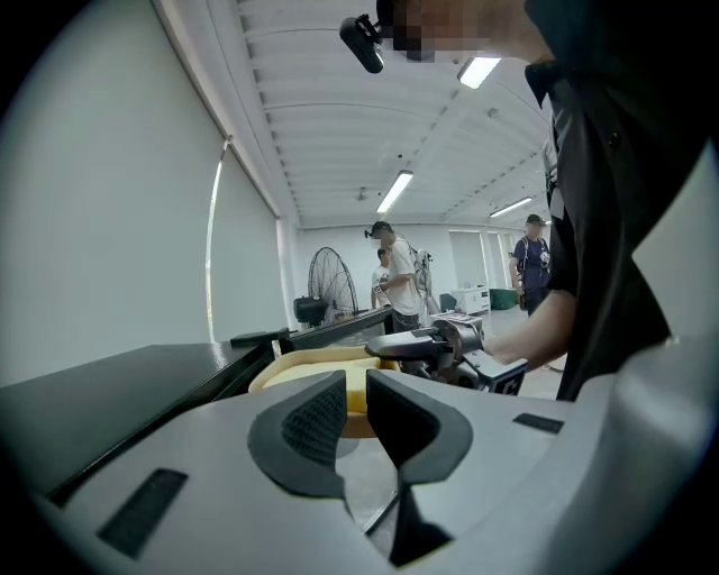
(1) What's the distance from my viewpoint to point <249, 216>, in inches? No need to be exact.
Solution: 62 inches
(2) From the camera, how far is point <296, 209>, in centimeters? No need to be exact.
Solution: 296 centimeters
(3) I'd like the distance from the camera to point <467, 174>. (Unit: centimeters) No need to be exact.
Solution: 227 centimeters
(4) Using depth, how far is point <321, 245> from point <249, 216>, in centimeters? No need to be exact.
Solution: 198 centimeters
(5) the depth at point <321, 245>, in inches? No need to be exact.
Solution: 138 inches
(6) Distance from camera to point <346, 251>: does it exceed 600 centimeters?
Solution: nope
